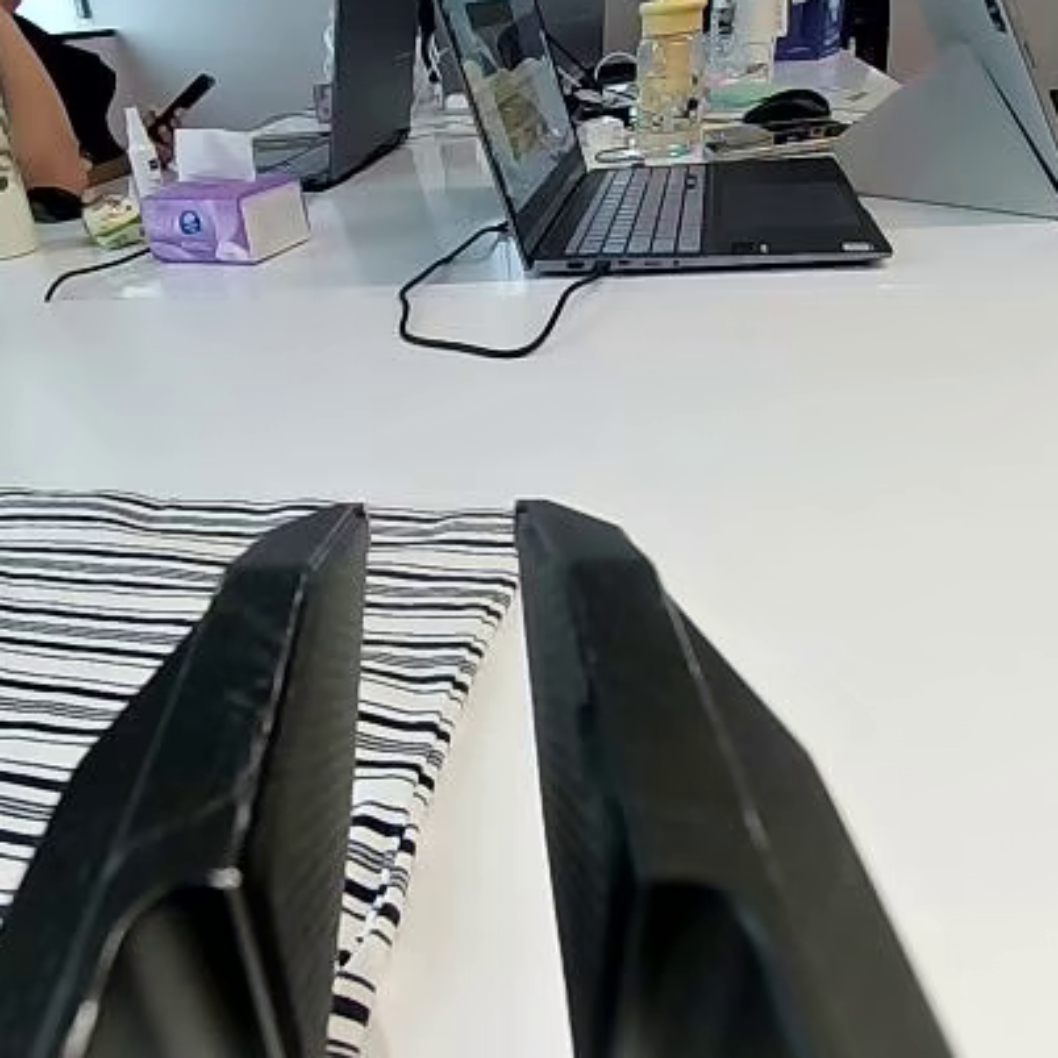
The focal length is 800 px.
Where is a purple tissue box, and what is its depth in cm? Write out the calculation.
Pixel: (201, 222)
Edges: (146, 226), (306, 216)
Apparent size = sqrt((306 - 146)^2 + (226 - 216)^2) = 160 px
Actual size: about 14.8 cm
Distance from the camera = focal length * actual size / apparent size = 800 * 14.8 / 160 = 74.0 cm
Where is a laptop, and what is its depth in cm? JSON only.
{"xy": [604, 222], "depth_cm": 67.4}
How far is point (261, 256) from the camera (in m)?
0.72
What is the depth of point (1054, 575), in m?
0.28
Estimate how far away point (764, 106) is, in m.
1.03
